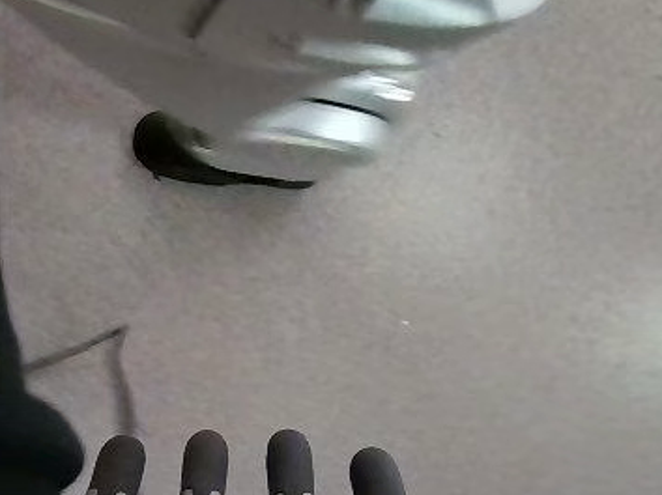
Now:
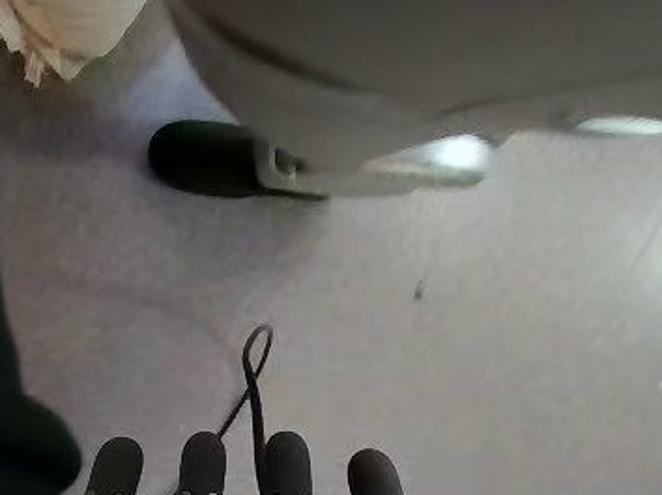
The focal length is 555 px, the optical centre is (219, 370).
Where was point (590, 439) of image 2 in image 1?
[325, 374]
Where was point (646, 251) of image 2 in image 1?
[400, 171]
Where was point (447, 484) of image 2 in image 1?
[172, 396]
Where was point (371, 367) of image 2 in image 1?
[97, 248]
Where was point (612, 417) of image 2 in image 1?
[350, 353]
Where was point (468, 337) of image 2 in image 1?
[203, 234]
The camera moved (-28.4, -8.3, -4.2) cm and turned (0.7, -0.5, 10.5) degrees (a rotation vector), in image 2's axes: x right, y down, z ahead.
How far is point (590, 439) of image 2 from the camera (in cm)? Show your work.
Match in image 1: (325, 374)
Lens distortion: small
Corrected for the turn = (325, 374) rotated by (-0.7, 0.5, -10.5) degrees = (330, 361)
Disparity in x = 330 - 590 = -260 px
Pixels from centre = 330 - 219 = 111 px
Depth = (focal length * move right - pixels from centre * move ahead) / disparity = (555 * (-28.4) - 111 * (-4.2)) / (-260) = (-15762 - (-466.2)) / (-260) = -15295.8 / (-260) = 58.8 cm
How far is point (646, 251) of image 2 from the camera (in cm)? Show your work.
Match in image 1: (400, 171)
Lens distortion: small
Corrected for the turn = (400, 171) rotated by (-0.7, 0.5, -10.5) degrees = (366, 148)
Disparity in x = 366 - 646 = -280 px
Pixels from centre = 366 - 219 = 147 px
Depth = (focal length * move right - pixels from centre * move ahead) / disparity = (555 * (-28.4) - 147 * (-4.2)) / (-280) = (-15762 - (-617.4)) / (-280) = -15144.6 / (-280) = 54.1 cm
